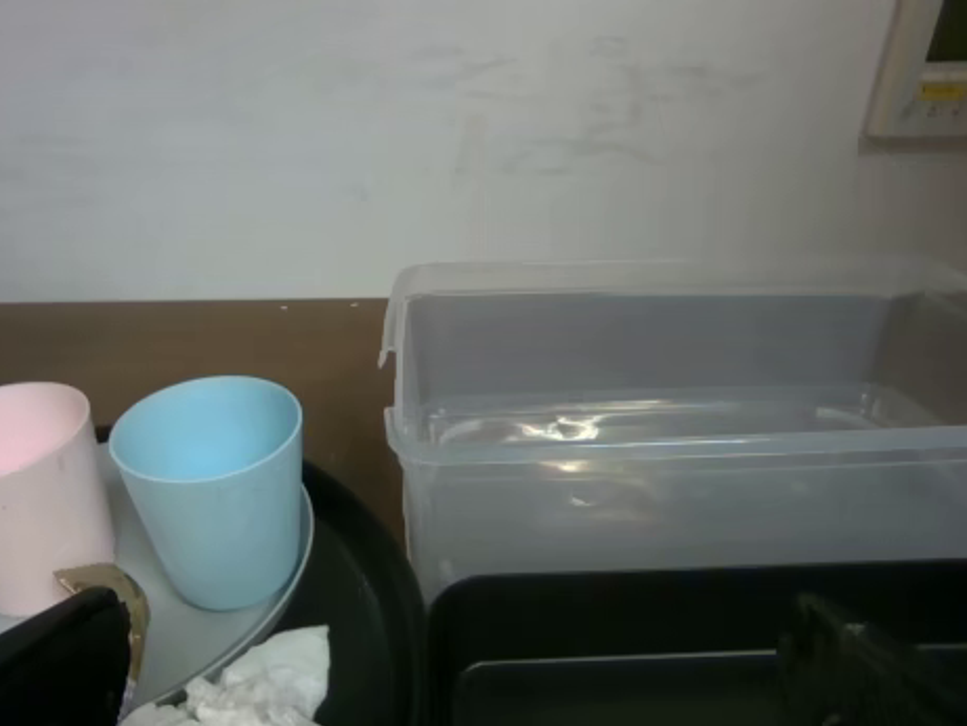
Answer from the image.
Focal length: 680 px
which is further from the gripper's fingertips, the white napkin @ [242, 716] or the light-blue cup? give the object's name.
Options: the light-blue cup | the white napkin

the light-blue cup

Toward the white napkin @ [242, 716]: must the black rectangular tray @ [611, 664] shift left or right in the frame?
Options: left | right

left

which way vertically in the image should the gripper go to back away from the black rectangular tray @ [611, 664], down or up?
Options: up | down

up

